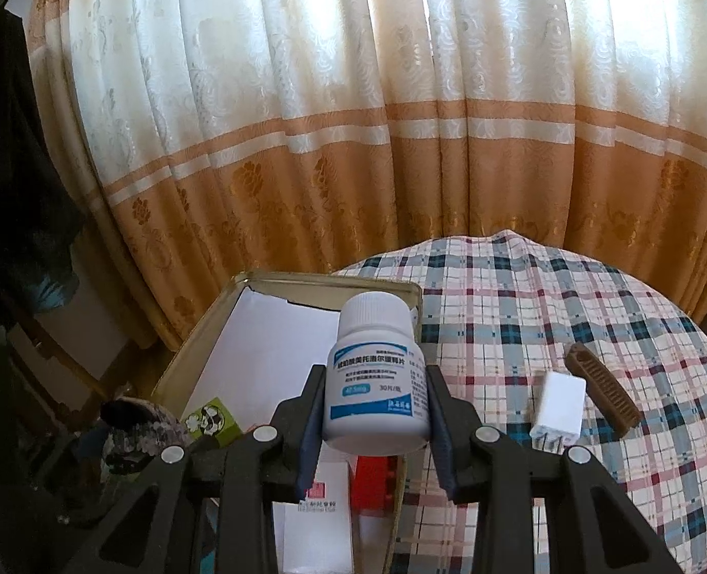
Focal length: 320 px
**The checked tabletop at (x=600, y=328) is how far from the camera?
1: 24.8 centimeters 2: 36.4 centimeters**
1: 24.8 centimeters

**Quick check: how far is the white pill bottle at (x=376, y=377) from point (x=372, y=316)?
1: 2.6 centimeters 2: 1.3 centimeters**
1: 2.6 centimeters

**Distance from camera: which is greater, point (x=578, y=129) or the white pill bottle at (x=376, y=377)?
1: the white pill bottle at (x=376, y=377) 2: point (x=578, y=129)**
2: point (x=578, y=129)

